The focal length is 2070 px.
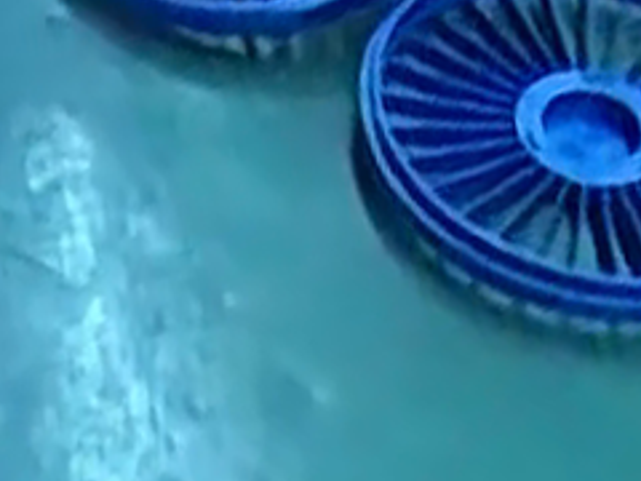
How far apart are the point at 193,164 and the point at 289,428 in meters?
0.06

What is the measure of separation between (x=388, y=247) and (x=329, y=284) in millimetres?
16

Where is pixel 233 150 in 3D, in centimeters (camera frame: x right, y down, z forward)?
(-1.7, -1.7, 40.2)

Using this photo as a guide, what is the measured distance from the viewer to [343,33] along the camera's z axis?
0.42 meters

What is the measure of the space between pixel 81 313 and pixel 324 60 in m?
0.08

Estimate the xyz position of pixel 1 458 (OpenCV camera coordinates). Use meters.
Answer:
(-0.054, 0.037, 0.348)

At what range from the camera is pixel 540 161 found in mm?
399

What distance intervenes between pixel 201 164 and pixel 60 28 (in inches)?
1.69

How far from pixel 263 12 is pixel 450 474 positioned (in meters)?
0.10

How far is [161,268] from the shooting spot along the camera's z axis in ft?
1.25

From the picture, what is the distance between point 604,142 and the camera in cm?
40.8

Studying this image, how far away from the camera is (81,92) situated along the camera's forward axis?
0.40 metres

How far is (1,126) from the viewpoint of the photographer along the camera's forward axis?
1.296ft

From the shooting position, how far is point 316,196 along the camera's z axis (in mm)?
397

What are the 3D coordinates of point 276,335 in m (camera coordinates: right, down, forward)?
(-0.008, 0.017, 0.372)

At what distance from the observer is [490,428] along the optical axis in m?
0.37

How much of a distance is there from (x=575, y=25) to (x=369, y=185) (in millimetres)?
64

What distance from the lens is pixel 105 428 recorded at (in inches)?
13.87
